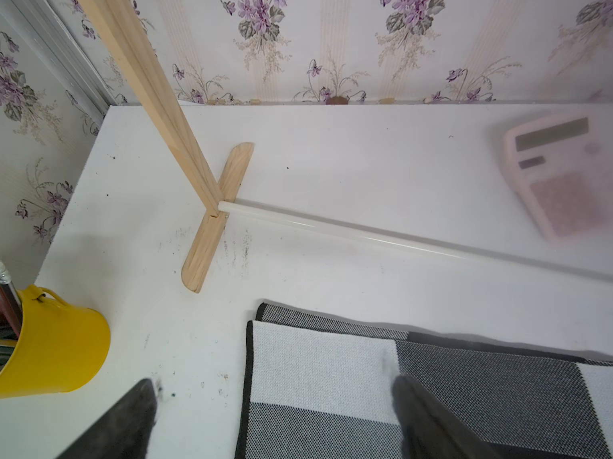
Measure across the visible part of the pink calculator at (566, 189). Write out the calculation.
Physical size ≈ 14.1 cm
Opposite edges: (537, 120), (584, 232)
Size in pixels = √((584 - 537)² + (232 - 120)²) = 121 px
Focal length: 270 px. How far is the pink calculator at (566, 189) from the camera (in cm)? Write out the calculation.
Depth = focal length × physical size / size in pixels = 270 × 14.1 / 121 = 31.5 cm
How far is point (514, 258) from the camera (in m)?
0.324
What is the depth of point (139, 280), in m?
0.366
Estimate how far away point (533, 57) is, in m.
0.392
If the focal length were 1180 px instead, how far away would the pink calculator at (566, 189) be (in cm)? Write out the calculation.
Depth = focal length × physical size / size in pixels = 1180 × 14.1 / 121 = 137.5 cm
